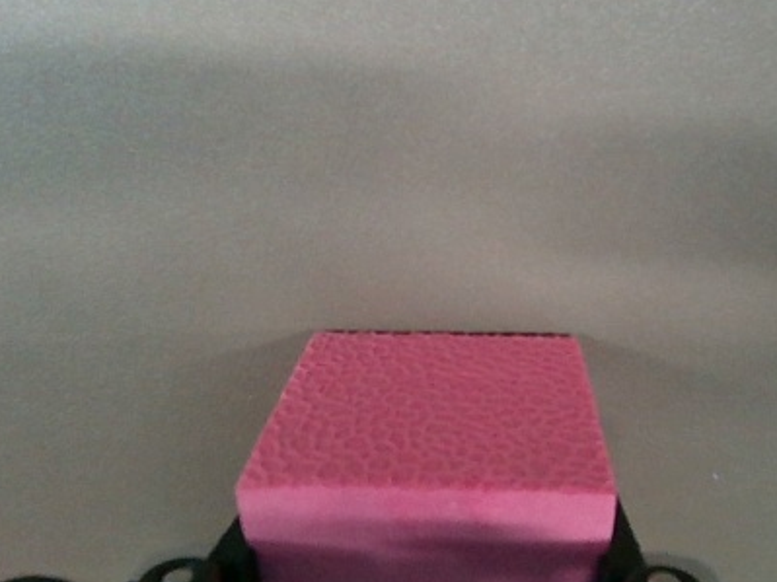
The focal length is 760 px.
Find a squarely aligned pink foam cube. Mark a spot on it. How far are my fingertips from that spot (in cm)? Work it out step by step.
Where the fingertips would meet: at (439, 532), depth ≈ 16.4 cm
Squarely aligned pink foam cube: at (427, 483), depth ≈ 11.7 cm
Ahead = object depth − fingertip depth = 11.7 − 16.4 = -4.7 cm
Right of the fingertips ≈ 0.1 cm
Down from the fingertips ≈ -2.5 cm
Straight-line distance = √(ahead² + right² + down²) = √((-4.7)² + 0.1² + (-2.5)²) = 5.3 cm
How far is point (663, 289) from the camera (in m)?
0.170
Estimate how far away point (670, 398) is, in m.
0.177
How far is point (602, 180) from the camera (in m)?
0.163
